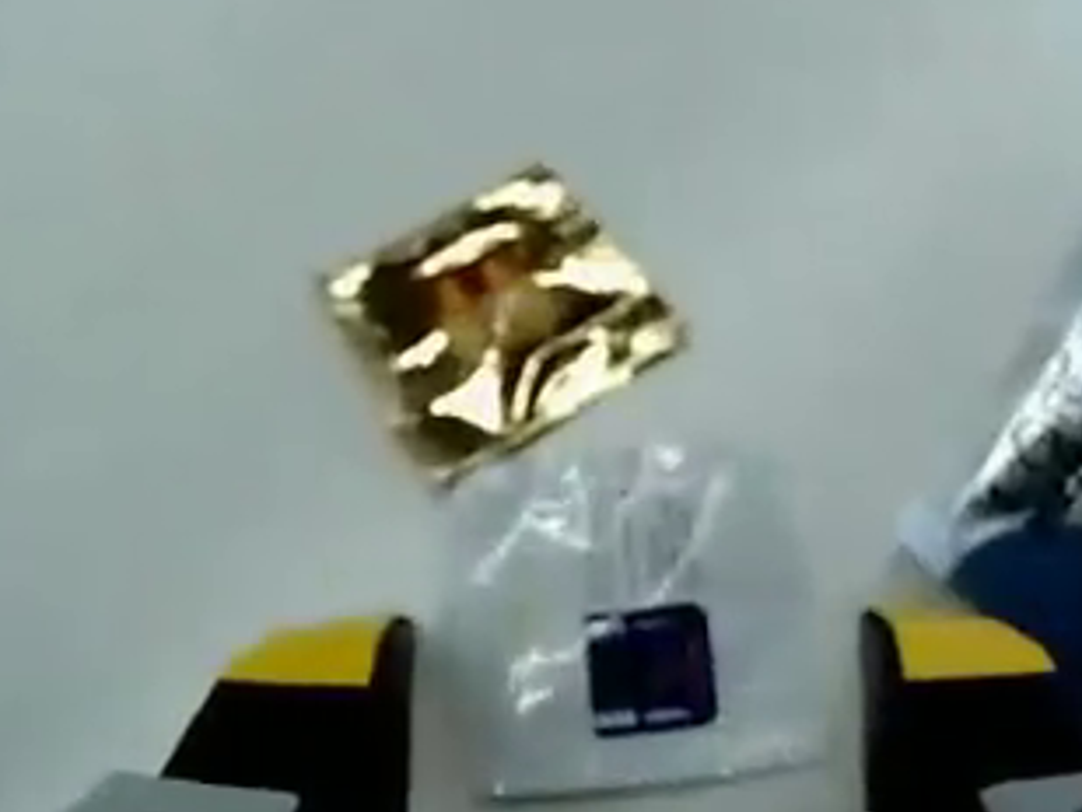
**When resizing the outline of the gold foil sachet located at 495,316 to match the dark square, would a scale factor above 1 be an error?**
Yes

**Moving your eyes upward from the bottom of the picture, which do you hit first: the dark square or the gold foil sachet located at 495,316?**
The dark square

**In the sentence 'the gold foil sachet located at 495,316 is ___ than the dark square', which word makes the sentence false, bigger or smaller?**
Smaller

